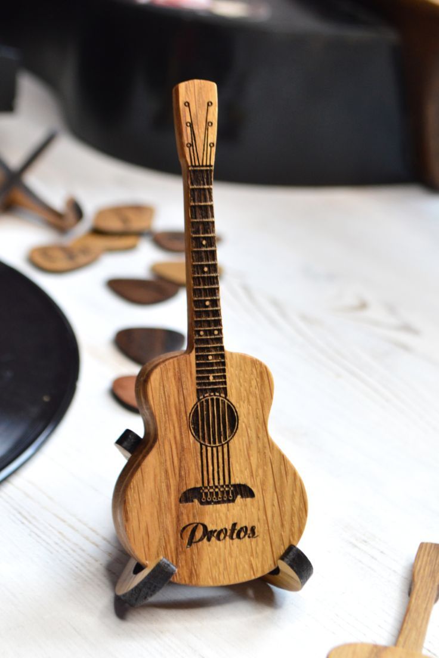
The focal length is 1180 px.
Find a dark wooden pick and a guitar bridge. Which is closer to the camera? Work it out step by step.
Dark wooden pick: at (144, 289), depth: about 54.4 cm
Guitar bridge: at (216, 493), depth: about 35.8 cm
Compare the depths: 35.8 < 54.4
Answer: guitar bridge
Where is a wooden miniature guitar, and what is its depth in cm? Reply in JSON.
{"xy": [204, 428], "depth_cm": 35.7}
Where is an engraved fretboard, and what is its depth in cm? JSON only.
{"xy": [205, 286], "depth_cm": 35.8}
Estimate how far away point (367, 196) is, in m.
0.722
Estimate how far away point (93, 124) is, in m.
0.735
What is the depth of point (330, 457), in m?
0.445
